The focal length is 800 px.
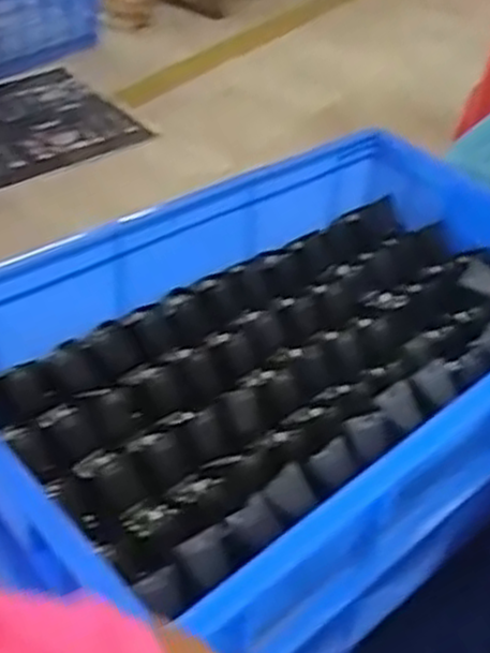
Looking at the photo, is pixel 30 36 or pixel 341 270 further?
pixel 30 36

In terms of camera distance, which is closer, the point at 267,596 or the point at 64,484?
the point at 267,596

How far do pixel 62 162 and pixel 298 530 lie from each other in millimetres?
1855

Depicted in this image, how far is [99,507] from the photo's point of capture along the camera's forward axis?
2.190 feet

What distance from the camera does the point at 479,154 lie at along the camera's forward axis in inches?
55.65

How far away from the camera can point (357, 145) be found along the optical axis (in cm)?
98.2

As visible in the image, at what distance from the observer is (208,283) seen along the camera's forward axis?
34.53 inches

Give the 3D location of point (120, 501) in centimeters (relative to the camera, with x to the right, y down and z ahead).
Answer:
(-10.2, 14.5, 67.2)

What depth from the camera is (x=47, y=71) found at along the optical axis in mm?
2621

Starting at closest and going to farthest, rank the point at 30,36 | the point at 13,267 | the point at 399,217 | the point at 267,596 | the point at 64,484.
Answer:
the point at 267,596, the point at 64,484, the point at 13,267, the point at 399,217, the point at 30,36

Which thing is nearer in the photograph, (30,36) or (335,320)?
(335,320)

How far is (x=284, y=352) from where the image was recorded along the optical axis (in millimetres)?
826

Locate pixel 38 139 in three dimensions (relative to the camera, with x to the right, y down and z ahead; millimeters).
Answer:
(-569, -515, 2247)

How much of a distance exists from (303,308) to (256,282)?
0.213 ft

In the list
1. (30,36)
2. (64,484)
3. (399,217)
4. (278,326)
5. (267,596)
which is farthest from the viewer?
(30,36)

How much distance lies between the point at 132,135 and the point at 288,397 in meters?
1.69

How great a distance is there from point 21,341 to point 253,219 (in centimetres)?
29.7

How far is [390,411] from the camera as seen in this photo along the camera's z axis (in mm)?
676

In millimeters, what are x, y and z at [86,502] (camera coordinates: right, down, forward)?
(-129, 144, 666)

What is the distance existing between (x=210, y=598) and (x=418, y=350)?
379mm

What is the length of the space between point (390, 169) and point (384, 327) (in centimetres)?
27.7

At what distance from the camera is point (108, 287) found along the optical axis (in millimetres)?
814

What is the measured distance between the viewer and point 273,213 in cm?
93.5
